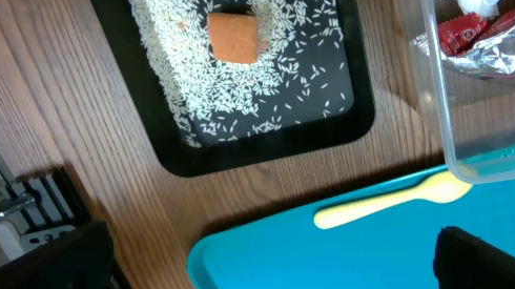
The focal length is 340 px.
The alignment correction needed for the orange cube seen at (232, 28) in the tool frame is 3.2 cm left and 1.8 cm up.
Measured from the camera, the black tray seen at (187, 161) is 31.5 cm away.
The arm's lateral step to align the jaws with the black tray seen at (187, 161) is 8.0 cm left.
